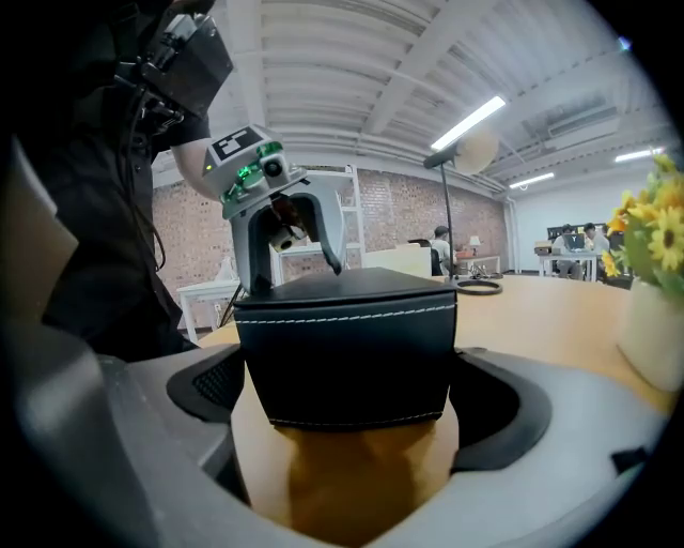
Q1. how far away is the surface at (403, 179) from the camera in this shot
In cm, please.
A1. 258.1 centimetres

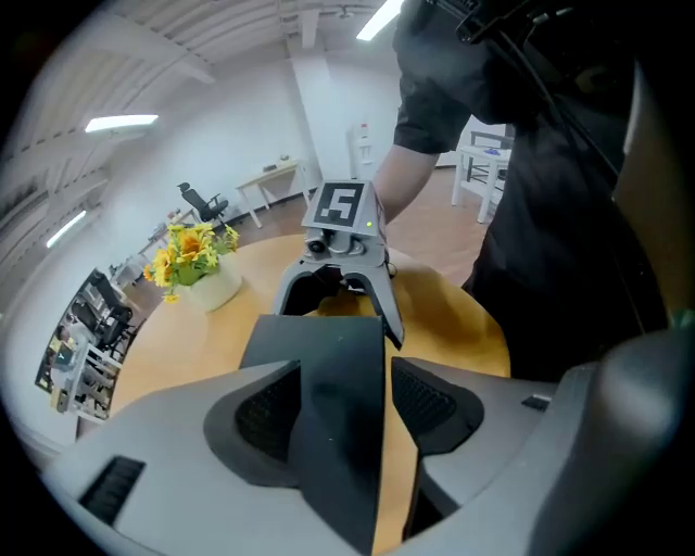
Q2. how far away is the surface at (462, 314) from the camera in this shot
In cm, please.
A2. 20.4 centimetres

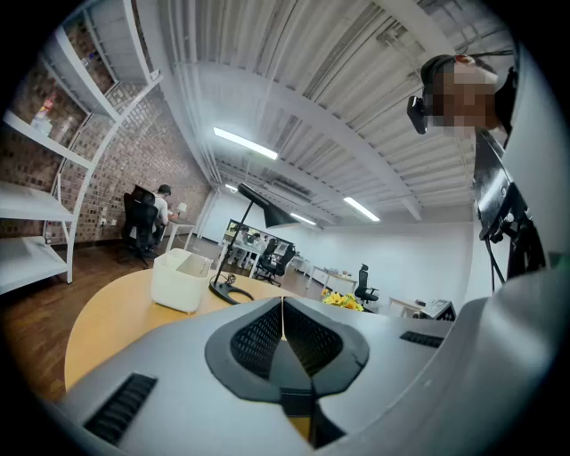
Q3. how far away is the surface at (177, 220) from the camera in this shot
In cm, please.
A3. 221.1 centimetres

